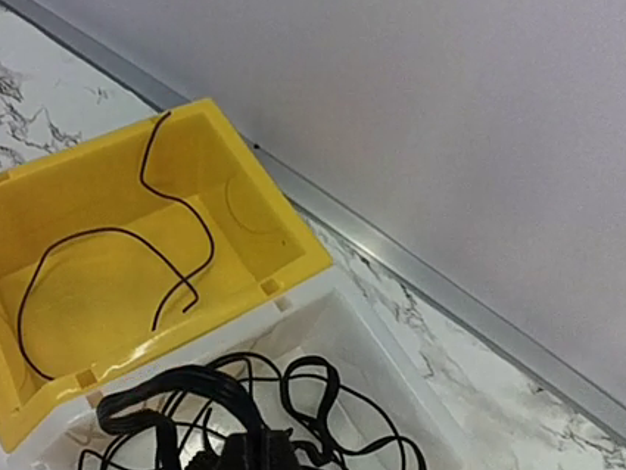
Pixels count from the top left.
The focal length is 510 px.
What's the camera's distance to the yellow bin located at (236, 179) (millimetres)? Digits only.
265

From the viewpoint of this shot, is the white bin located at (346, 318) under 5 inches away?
No.

